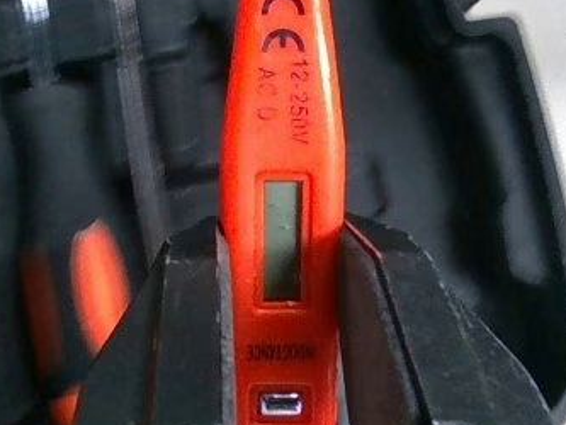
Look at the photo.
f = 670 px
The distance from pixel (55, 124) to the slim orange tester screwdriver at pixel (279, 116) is 84 millimeters.
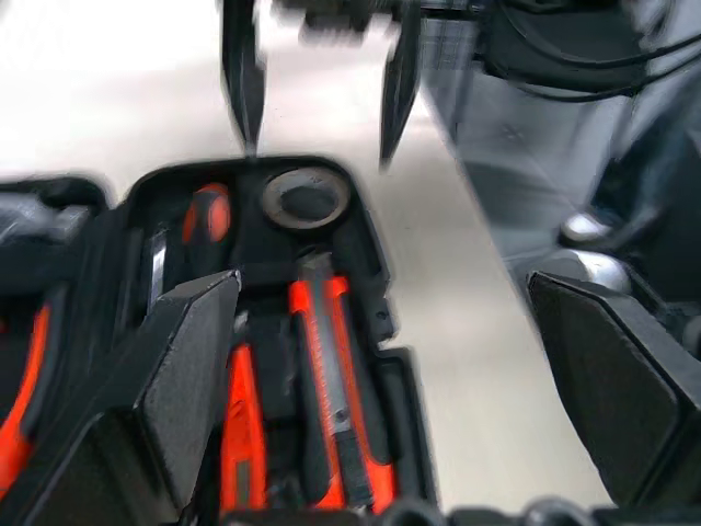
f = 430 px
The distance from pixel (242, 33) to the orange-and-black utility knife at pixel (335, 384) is 168 millimeters.
